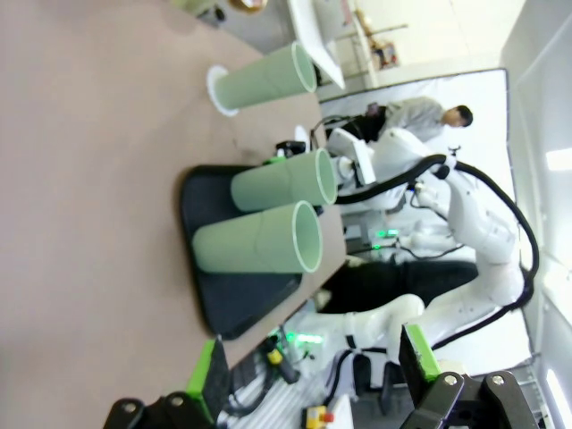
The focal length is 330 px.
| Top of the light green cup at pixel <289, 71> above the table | 15.9 cm |
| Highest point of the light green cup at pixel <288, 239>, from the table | 16.1 cm |
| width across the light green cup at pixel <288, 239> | 7.2 cm |
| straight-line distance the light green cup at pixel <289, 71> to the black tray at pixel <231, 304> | 36.9 cm |
